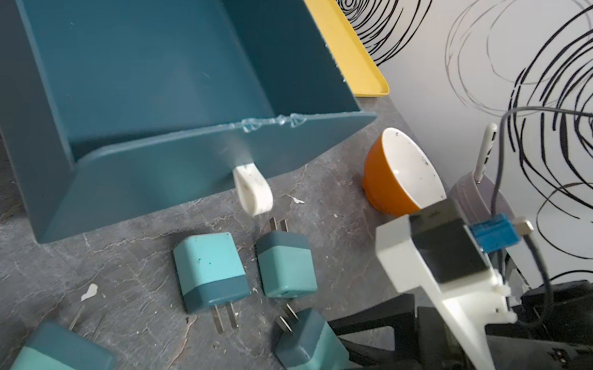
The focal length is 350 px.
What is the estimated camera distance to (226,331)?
235mm

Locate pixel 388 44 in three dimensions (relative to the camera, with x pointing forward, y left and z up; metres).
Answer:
(0.760, -0.174, 0.264)

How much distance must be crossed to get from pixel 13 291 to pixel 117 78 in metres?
0.12

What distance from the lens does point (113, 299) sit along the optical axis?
19.0 cm

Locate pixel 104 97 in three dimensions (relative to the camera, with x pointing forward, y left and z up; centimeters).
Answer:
(16.4, 10.0, 4.2)

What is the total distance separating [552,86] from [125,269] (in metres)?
0.69

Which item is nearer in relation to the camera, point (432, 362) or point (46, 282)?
point (46, 282)

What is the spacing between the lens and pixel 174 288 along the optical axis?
22.2 centimetres

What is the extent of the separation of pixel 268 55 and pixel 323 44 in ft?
0.14

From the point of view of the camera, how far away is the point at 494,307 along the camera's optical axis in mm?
211

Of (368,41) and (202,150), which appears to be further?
(368,41)

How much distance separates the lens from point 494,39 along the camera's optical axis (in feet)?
2.20

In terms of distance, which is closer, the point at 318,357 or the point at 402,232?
the point at 402,232

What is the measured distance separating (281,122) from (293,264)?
155 mm

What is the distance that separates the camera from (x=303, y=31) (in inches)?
9.63

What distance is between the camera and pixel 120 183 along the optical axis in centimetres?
10.9

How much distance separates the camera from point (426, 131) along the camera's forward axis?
29.56 inches

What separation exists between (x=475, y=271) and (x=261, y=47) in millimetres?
191

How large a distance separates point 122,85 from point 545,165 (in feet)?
2.28

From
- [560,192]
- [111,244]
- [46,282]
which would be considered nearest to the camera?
[46,282]

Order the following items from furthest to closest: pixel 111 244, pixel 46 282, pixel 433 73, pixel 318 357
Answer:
pixel 433 73 → pixel 318 357 → pixel 111 244 → pixel 46 282

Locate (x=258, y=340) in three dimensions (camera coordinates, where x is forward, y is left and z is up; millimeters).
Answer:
(251, 30, -107)

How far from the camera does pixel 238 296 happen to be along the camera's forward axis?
0.23 meters
